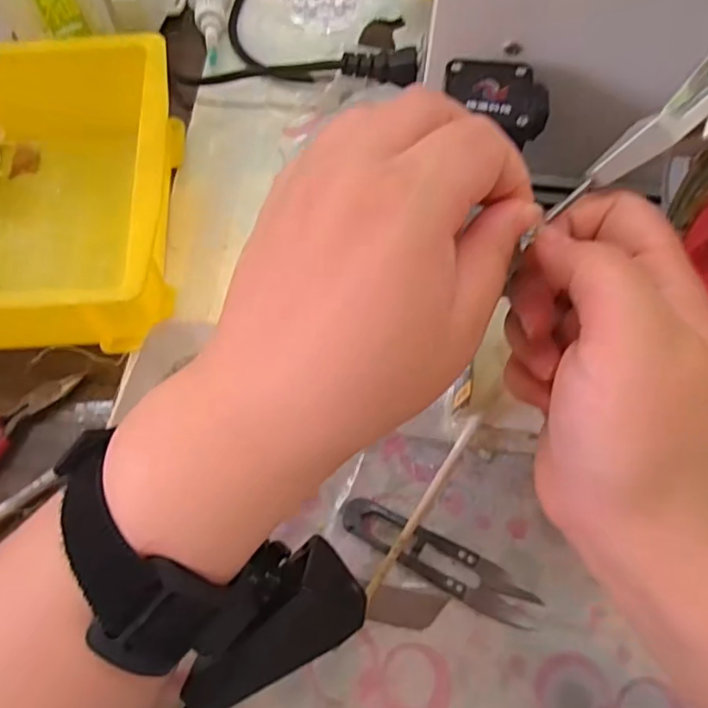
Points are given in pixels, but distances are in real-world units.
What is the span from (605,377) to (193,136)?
13.26 inches

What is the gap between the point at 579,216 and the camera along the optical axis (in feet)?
0.667

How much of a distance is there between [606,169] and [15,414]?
0.309 m

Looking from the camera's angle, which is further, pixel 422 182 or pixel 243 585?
pixel 243 585

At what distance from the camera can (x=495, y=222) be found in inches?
7.35

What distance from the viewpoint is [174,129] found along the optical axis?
1.312ft

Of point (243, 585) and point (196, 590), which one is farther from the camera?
point (243, 585)

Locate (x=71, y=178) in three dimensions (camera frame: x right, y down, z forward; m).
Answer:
(-0.187, -0.117, 0.389)

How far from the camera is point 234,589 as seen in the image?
19.9cm

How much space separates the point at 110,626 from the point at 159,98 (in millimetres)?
272

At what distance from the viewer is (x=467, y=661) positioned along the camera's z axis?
0.293 meters

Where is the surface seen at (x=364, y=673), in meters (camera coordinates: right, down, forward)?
(0.005, 0.150, 0.291)

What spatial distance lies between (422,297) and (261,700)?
221 mm

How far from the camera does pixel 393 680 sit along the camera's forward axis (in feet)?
0.954

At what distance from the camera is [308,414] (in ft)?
0.553

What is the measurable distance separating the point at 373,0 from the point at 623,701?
47.5cm

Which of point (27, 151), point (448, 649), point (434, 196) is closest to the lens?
point (434, 196)

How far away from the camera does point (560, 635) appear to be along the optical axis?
11.72 inches

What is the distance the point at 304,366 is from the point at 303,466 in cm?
3.0

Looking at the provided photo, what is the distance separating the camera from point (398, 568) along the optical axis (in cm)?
30.5

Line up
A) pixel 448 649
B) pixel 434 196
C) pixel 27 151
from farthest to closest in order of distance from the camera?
1. pixel 27 151
2. pixel 448 649
3. pixel 434 196

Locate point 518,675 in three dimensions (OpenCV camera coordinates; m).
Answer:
(0.076, 0.150, 0.291)

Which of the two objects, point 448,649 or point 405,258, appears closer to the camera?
point 405,258
